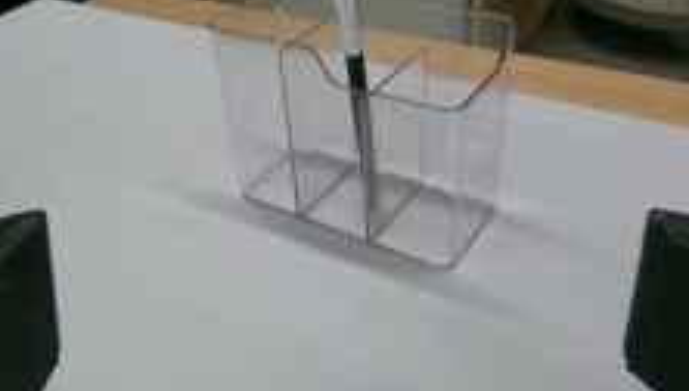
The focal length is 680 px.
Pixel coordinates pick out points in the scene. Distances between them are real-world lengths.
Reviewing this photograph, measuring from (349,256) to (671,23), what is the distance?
1.735 m

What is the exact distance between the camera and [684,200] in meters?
0.353

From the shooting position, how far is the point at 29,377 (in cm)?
8.0

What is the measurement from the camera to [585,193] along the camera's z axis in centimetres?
36.0

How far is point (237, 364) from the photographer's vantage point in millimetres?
277

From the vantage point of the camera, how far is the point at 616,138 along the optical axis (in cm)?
40.0

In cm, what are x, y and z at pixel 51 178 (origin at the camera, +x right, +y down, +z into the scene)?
(-18.0, -1.0, 39.9)

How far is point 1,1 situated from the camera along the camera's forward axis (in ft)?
4.722

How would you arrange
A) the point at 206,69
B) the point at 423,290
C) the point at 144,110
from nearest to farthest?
the point at 423,290 < the point at 144,110 < the point at 206,69

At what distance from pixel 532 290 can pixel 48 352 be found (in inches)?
9.90

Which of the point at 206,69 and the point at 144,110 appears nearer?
the point at 144,110

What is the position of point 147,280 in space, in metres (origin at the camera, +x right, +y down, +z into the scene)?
(-0.096, 0.041, 0.320)

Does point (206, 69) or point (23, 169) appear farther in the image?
point (206, 69)

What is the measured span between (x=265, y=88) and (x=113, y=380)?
0.146 meters

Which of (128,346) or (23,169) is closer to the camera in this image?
(128,346)

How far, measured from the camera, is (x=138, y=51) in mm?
548

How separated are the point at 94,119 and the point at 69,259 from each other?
0.150 metres

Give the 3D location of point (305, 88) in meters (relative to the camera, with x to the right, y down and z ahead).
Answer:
(-0.018, -0.047, 0.298)

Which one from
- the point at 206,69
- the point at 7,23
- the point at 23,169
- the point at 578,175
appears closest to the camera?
the point at 578,175

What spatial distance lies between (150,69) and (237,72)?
0.224m

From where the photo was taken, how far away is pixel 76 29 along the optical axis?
595mm

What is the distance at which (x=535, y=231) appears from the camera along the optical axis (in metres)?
0.337

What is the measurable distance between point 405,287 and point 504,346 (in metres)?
0.052
